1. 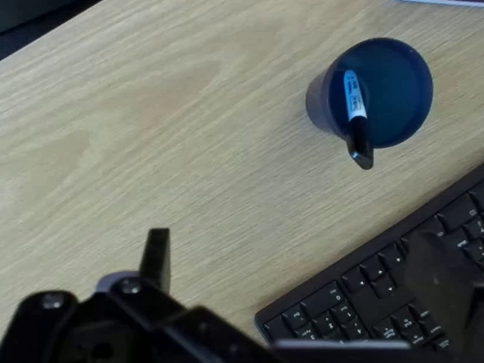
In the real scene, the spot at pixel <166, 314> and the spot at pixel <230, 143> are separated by 30.1 centimeters, point to point.
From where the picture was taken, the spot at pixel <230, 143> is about 39.3 centimeters away.
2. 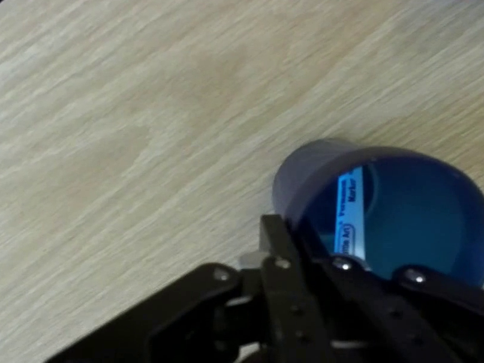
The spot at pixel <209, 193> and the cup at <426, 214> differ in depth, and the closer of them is the cup at <426, 214>.
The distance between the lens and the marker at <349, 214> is 18.4 centimeters.
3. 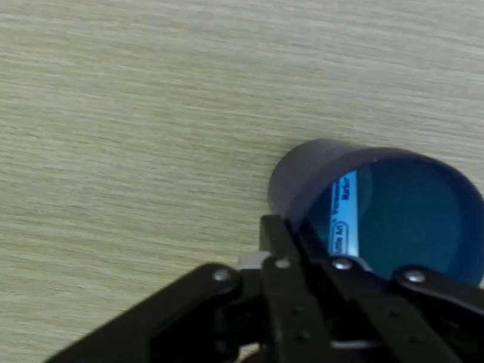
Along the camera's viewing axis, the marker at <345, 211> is 18.7 centimeters out.
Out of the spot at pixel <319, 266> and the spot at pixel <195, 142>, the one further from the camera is the spot at pixel <195, 142>.
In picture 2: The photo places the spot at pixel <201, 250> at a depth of 25.8 centimeters.
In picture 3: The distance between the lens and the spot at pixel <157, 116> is 23.9 centimeters.
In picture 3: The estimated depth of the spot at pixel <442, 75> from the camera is 24.6 centimeters.
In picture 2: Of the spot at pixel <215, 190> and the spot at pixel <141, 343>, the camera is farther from the spot at pixel <215, 190>.
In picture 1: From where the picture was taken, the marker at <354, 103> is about 31.4 centimeters away.
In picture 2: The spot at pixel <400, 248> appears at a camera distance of 19.5 centimeters.
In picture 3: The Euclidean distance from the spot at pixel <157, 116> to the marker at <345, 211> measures 11.4 centimeters.
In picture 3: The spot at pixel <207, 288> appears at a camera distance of 11.3 centimeters.
